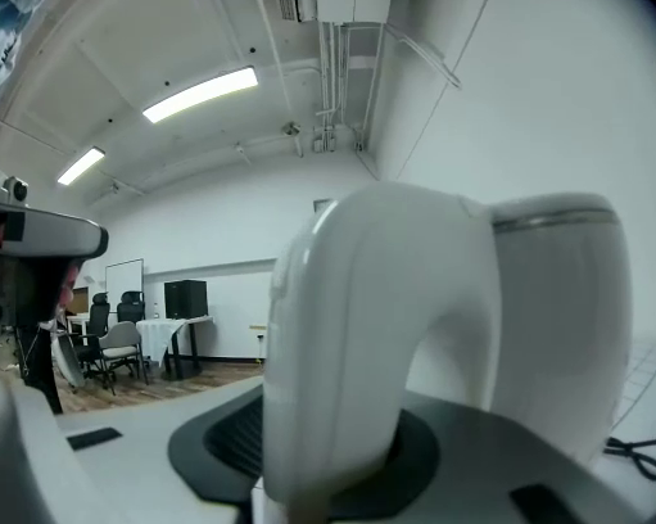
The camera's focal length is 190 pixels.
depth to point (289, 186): 2540 mm
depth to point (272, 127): 2269 mm
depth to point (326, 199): 2513 mm
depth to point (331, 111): 1958 mm
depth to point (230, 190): 2535 mm
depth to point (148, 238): 2450 mm
